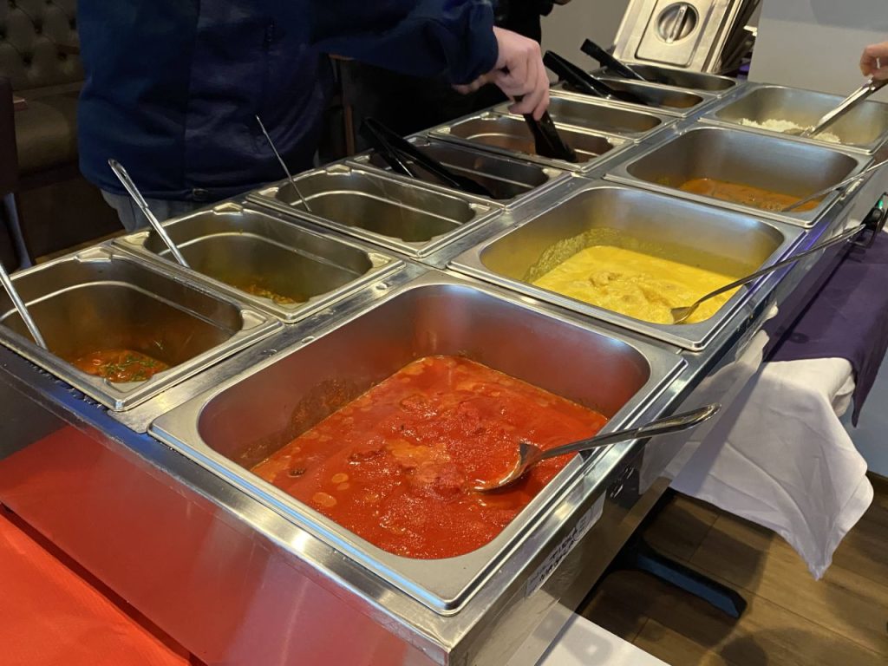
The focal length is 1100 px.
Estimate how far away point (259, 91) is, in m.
1.15
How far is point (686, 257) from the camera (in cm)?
119.9
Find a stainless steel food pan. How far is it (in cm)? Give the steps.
Location: (386, 350)
Endpoints: (155, 435), (679, 360)
Apparent span = √((679 − 155)² + (435 − 360)²) = 529 px
Real span ≈ 43.5 cm
Distance = focal length × real span / apparent span = 1100 × 43.5 / 529 = 90.5 cm
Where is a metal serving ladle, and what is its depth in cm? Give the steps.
Location: (597, 441)
Endpoints: (474, 487), (719, 408)
Apparent span = √((719 − 474)² + (487 − 408)²) = 257 px
Real span ≈ 17.9 cm
Distance = focal length × real span / apparent span = 1100 × 17.9 / 257 = 76.6 cm
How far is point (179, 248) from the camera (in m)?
1.05
